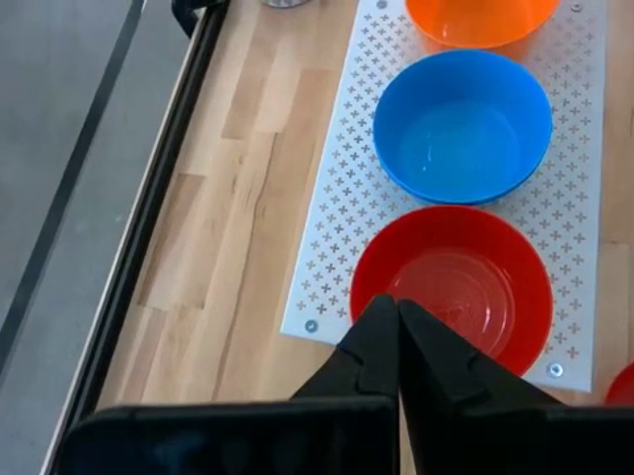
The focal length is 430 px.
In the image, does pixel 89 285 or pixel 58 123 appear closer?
pixel 89 285

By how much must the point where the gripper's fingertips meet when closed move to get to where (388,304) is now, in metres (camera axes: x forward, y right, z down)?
(-0.008, -0.005, -0.004)

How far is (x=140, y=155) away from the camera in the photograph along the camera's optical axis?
5.697 ft

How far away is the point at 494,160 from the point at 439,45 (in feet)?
0.334

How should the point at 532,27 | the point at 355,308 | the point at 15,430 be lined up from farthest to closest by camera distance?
the point at 15,430
the point at 532,27
the point at 355,308

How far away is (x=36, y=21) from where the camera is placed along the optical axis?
217.6 cm

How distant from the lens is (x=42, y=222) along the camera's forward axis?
1.757 meters

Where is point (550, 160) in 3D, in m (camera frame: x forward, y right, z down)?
(0.307, 0.177, -0.059)

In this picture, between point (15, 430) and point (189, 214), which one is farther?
point (15, 430)

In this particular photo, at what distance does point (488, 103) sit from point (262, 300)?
1.004 feet

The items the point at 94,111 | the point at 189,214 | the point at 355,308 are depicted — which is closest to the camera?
the point at 355,308

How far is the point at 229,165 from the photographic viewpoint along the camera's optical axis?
0.551m

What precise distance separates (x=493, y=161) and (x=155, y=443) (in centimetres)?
31.7

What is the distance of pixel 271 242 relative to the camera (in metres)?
0.502

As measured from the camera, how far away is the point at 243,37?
0.611 meters

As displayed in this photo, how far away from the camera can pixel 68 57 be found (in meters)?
2.038

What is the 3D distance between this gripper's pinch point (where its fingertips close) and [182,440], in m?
0.078

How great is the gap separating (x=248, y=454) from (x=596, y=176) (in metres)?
0.339

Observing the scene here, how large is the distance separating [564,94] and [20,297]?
6.188 ft

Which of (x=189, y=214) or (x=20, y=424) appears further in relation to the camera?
(x=20, y=424)

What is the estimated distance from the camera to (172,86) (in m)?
1.811

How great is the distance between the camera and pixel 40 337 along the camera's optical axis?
159.0 centimetres

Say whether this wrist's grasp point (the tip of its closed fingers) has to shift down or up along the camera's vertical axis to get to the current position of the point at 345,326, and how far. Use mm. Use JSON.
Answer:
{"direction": "down", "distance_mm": 45}

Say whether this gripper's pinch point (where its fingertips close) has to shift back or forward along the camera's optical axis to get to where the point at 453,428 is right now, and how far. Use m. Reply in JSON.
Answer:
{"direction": "back", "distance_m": 0.047}

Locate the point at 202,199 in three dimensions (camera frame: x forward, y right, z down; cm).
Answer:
(54.5, -13.9, -4.6)

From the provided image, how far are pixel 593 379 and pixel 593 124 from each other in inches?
9.07

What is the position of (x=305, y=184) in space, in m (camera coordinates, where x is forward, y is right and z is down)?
(0.513, -0.012, -0.063)
